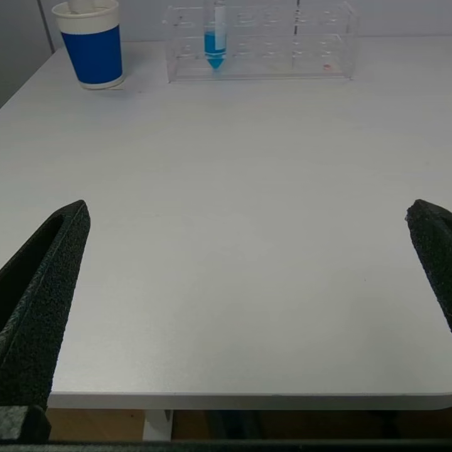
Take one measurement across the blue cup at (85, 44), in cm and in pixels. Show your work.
Physical size ≈ 6.7 cm
Endpoints: (65, 46), (120, 42)
Size in the image = sqrt((120 - 65)^2 + (46 - 42)^2) = 55 px
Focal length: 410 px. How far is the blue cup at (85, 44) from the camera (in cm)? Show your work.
Depth = focal length * physical size / size in the image = 410 * 6.7 / 55 = 49.9 cm
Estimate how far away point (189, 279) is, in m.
0.273
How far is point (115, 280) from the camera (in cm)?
27.5
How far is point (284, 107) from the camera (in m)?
0.463
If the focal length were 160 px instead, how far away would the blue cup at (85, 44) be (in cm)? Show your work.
Depth = focal length * physical size / size in the image = 160 * 6.7 / 55 = 19.5 cm
